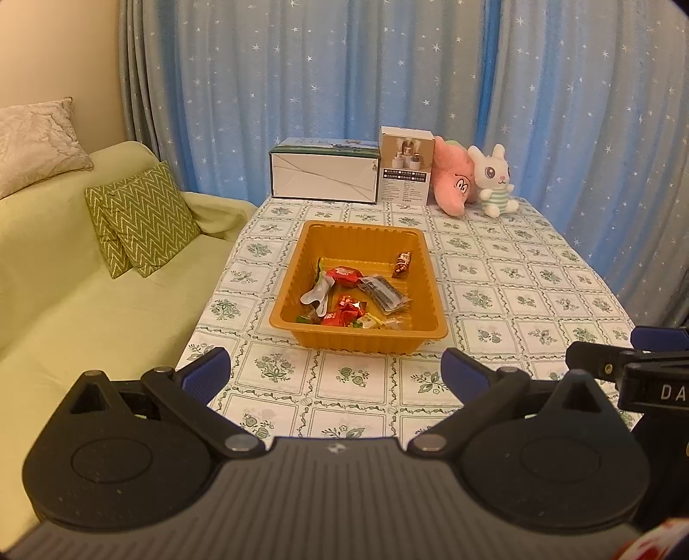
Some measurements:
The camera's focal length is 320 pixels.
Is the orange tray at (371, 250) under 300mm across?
Yep

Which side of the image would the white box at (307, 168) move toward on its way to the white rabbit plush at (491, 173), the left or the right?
right

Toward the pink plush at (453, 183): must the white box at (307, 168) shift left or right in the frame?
right

